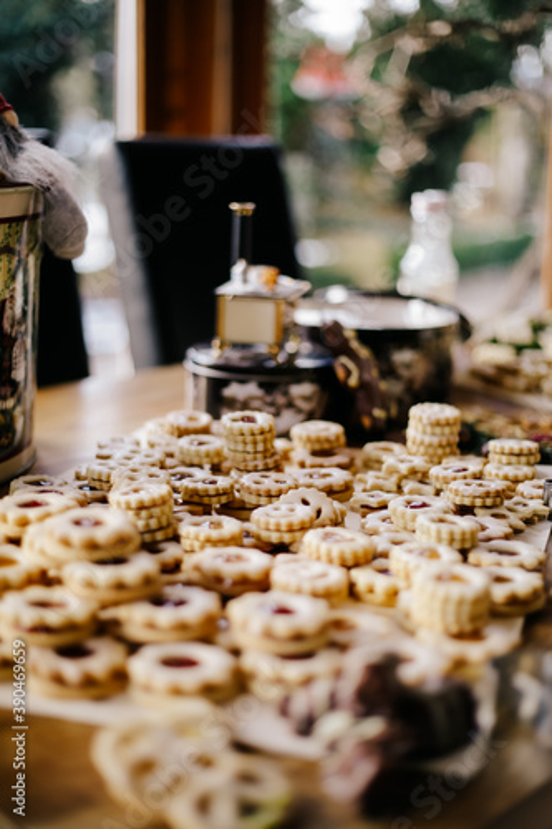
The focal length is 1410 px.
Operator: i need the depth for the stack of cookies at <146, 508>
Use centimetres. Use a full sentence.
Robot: The stack of cookies at <146, 508> sits 82.9 cm from the camera.
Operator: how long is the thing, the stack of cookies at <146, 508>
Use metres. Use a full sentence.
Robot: In real life, the stack of cookies at <146, 508> is about 0.043 m long.
